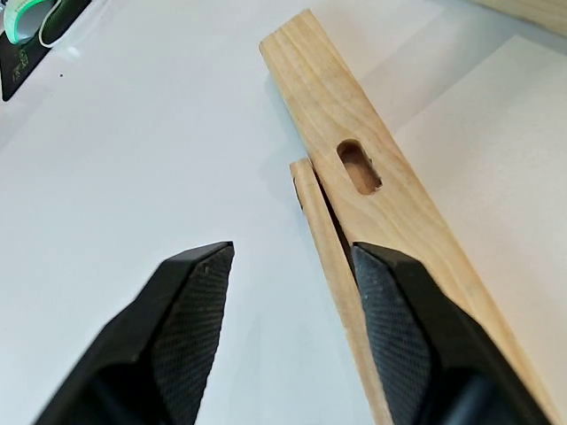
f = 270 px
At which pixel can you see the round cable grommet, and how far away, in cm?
I'd need a view that shows the round cable grommet, and this one doesn't.
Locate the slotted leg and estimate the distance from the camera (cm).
(x=380, y=198), 11.1 centimeters
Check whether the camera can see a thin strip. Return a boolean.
true
